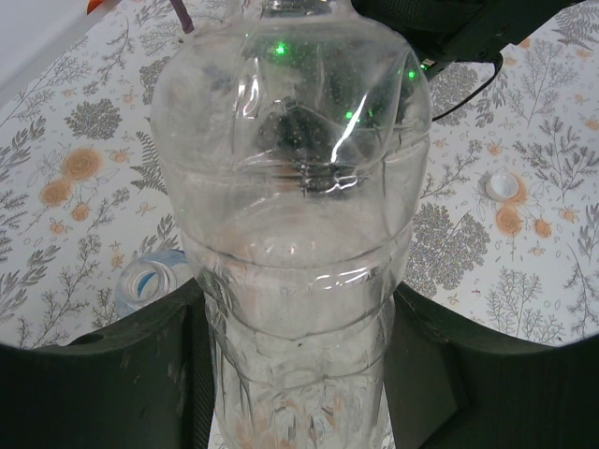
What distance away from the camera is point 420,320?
87mm

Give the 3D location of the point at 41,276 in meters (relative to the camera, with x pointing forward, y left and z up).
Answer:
(0.361, 0.253, -0.051)

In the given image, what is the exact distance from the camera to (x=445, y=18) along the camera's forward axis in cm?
16.8

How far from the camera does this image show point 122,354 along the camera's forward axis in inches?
2.43

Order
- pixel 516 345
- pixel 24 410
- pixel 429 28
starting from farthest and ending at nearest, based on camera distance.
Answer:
1. pixel 429 28
2. pixel 516 345
3. pixel 24 410

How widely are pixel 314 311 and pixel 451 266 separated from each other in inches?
13.83

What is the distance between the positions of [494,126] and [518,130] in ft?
0.096

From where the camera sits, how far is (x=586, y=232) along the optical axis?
405mm

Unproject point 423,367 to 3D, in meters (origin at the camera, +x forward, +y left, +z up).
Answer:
(0.076, -0.027, -0.030)

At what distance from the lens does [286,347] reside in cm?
7.5

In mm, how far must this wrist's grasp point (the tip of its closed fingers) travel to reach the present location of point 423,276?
267

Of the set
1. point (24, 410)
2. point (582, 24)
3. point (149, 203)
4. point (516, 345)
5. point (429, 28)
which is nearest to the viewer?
point (24, 410)

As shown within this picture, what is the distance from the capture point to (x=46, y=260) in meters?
0.367

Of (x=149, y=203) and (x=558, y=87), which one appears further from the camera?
(x=558, y=87)

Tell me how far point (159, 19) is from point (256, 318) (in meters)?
0.532

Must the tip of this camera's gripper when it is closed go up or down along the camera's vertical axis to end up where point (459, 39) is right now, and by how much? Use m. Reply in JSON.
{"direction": "up", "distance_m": 0.105}

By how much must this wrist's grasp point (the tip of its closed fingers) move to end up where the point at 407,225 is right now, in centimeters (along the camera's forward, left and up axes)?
(23.4, -11.5, 1.8)

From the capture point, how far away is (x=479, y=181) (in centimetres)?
42.0

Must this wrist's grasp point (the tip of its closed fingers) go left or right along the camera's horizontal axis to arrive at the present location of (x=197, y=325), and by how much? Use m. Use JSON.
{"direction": "left", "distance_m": 0.028}

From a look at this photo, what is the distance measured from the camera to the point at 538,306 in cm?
37.4

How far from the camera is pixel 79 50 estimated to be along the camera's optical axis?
0.458 m

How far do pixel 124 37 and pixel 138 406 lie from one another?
0.525 metres

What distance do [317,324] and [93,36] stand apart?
54.2 centimetres

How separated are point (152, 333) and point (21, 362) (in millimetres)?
37

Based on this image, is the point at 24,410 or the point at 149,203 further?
the point at 149,203

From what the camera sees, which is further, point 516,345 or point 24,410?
point 516,345

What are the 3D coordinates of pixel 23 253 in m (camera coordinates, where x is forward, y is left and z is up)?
(0.368, 0.276, -0.028)
